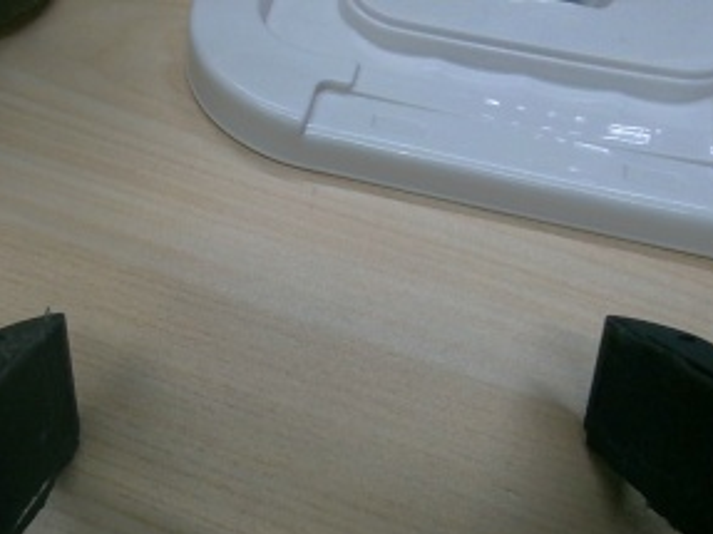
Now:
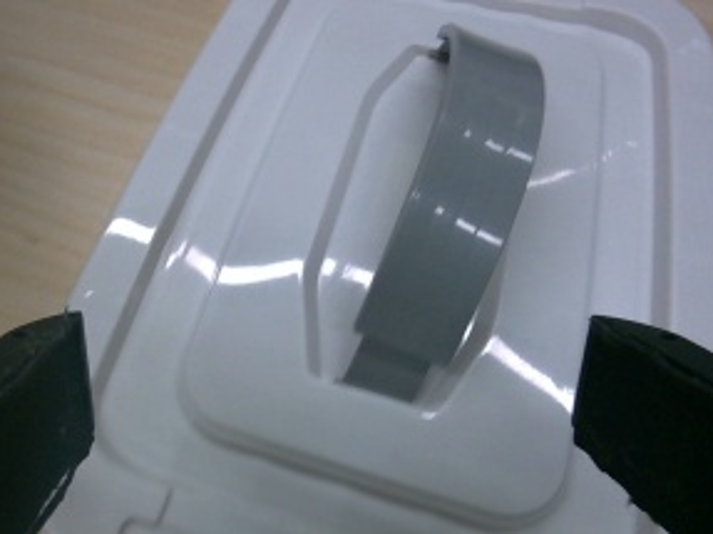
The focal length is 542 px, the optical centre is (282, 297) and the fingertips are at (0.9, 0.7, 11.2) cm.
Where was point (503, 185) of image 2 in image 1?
out of view
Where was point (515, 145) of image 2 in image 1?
out of view
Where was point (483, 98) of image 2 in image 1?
out of view
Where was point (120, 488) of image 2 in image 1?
[307, 61]
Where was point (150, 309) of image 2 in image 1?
out of view
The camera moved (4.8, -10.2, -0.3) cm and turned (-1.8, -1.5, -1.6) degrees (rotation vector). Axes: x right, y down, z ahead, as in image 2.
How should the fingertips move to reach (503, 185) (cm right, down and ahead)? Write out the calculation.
Match in image 1: out of view, so can't triangulate
Depth ≈ 12.2 cm
Right of the camera = (x − centre x) × depth ÷ focal length = (503 − 282) × 12.2 ÷ 542 = 5.0 cm
Down from the camera = (y − centre y) × depth ÷ focal length = (185 − 297) × 12.2 ÷ 542 = -2.5 cm
From the fingertips = (right, down, depth) − fingertips = (5.0, -2.5, 12.2) − (0.9, 0.7, 11.2) = (4.1, -3.2, 1.0) cm
Between the fingers? no
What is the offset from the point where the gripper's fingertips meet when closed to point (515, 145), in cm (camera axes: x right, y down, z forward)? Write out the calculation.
Match in image 1: out of view, so can't triangulate
Depth ≈ 12.5 cm
Right of the camera = (x − centre x) × depth ÷ focal length = (515 − 282) × 12.5 ÷ 542 = 5.4 cm
Down from the camera = (y − centre y) × depth ÷ focal length = (145 − 297) × 12.5 ÷ 542 = -3.5 cm
From the fingertips = (right, down, depth) − fingertips = (5.4, -3.5, 12.5) − (0.9, 0.7, 11.2) = (4.5, -4.2, 1.3) cm
Between the fingers? no
